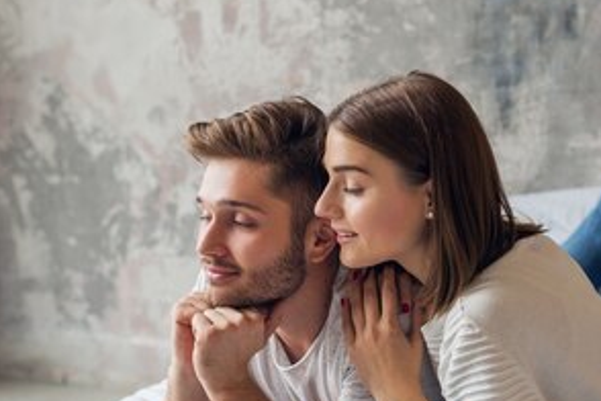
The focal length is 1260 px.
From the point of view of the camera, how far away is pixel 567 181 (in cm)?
320

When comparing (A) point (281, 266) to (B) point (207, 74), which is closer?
(A) point (281, 266)

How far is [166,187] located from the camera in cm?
386

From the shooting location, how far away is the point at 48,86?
13.3 ft

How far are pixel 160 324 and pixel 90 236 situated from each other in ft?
1.19

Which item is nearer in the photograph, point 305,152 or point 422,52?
point 305,152

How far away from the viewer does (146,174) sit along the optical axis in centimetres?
390

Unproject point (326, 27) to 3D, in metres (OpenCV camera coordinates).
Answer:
(0.07, -0.48, 3.51)

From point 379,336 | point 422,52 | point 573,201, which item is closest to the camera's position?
point 379,336

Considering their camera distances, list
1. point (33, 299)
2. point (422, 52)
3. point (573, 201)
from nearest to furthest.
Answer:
1. point (573, 201)
2. point (422, 52)
3. point (33, 299)

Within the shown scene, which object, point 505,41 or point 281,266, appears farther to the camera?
point 505,41

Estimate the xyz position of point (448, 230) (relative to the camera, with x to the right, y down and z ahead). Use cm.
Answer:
(19, 4, 157)

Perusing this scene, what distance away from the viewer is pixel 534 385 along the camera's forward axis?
151 cm

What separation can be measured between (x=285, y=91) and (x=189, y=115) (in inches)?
13.5

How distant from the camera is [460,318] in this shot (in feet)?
4.92

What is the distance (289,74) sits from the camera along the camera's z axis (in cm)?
360

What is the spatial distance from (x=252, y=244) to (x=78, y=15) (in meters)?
2.31

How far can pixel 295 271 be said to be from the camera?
182 centimetres

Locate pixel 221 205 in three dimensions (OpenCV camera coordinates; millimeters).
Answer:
(-112, 8, 1815)

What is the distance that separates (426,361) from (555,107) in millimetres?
1577

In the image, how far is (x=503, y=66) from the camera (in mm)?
3239

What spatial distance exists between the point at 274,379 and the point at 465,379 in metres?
0.54

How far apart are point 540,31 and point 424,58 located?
336 mm
